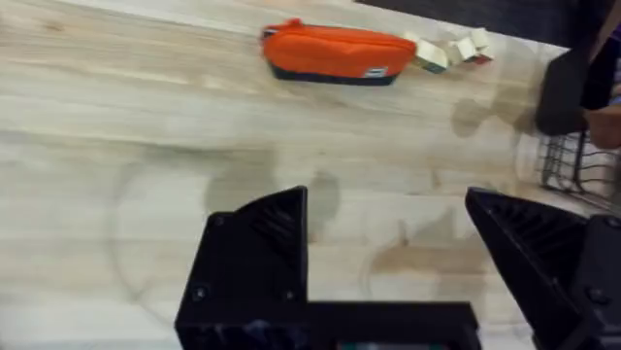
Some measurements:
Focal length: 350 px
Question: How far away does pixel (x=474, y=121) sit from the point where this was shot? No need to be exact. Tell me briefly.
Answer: The estimated depth of pixel (x=474, y=121) from the camera is 0.65 meters.

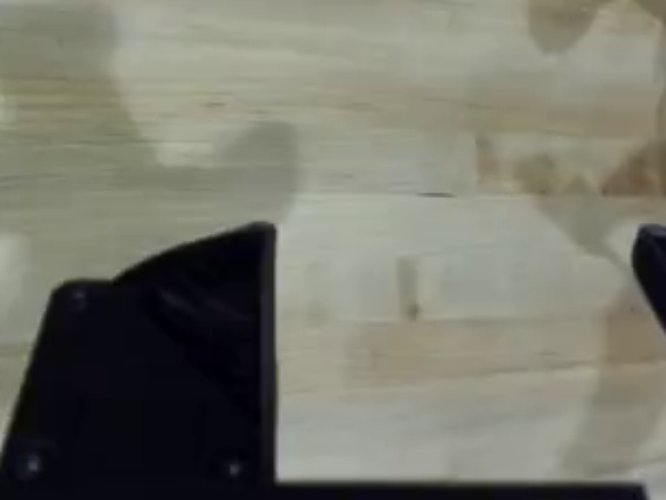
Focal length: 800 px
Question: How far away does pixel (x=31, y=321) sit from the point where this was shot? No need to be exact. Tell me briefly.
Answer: The estimated depth of pixel (x=31, y=321) from the camera is 0.47 meters.

